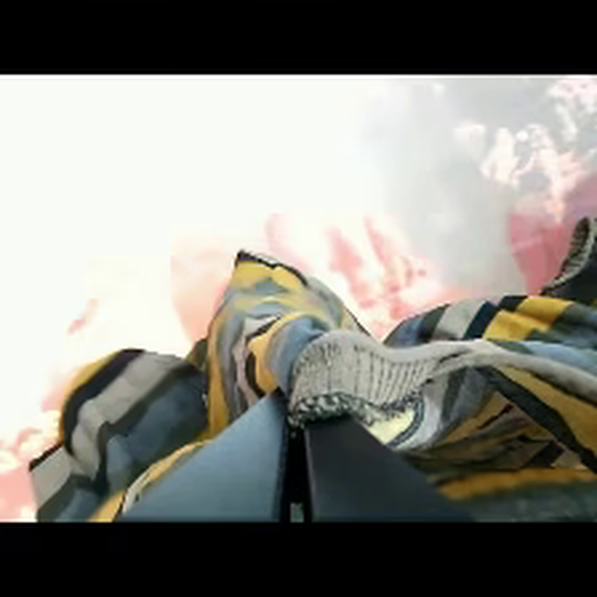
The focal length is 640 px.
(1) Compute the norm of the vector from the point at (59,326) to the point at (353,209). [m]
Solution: 0.254 m or so.
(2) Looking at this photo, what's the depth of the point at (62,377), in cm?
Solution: Its depth is about 45.2 cm.
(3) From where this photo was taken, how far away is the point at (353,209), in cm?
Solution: I'd say 54.1 cm.
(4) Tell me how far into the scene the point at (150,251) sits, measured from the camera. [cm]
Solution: Roughly 47.9 cm from the viewpoint.
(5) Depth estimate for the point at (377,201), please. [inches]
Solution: The depth is 21.6 in.
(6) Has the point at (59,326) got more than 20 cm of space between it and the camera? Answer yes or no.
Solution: Yes
